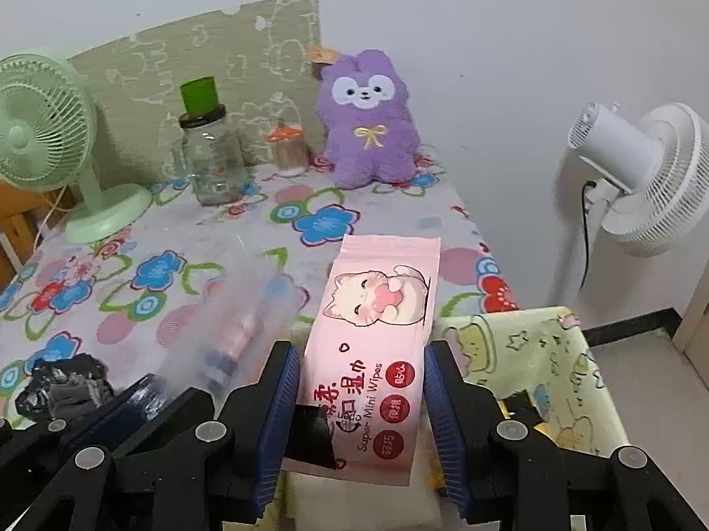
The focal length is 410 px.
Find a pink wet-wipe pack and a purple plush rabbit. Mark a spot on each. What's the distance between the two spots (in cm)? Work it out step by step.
Pink wet-wipe pack: pixel (361, 375), depth ≈ 11.7 cm
Purple plush rabbit: pixel (361, 105), depth ≈ 55.1 cm
Offset in the image plane ≈ 24.0 cm
Depth offset = 55.1 − 11.7 = 43.4 cm
Straight-line distance = √(offset in the image plane² + depth offset²) = √(24.0² + 43.4²) = 49.6 cm
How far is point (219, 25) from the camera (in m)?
0.559
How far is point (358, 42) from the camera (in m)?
0.598
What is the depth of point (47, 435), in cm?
8.9
